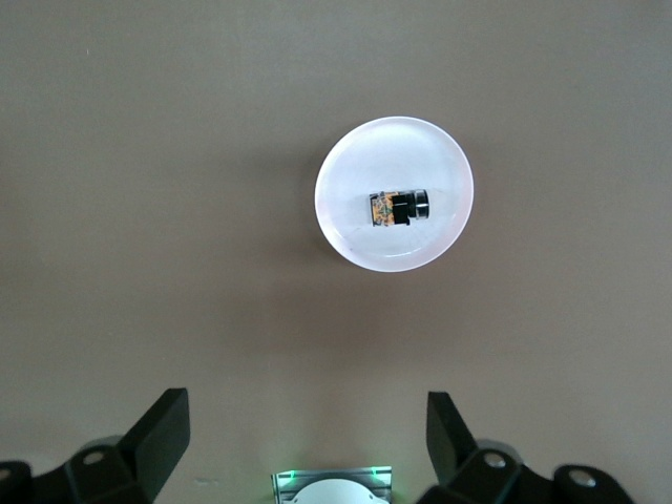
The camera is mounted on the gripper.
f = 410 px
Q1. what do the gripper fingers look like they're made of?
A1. they look like black plastic or dark-coated metal, with silver screws.

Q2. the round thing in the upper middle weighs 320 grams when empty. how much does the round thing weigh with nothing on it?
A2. 320 grams

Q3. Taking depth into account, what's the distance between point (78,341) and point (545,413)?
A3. About 69.0 centimetres.

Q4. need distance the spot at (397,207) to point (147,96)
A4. About 30.2 centimetres.

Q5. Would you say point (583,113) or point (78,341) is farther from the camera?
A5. Point (78,341).

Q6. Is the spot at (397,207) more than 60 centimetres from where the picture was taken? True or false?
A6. False.

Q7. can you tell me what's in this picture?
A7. a small black cylindrical part with an orange-brown circuit board sits on a round white plate, with two dark gripper fingers and a green-lit device at the bottom edge.

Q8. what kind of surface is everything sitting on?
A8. it's a plain, smooth greyish-beige surface.

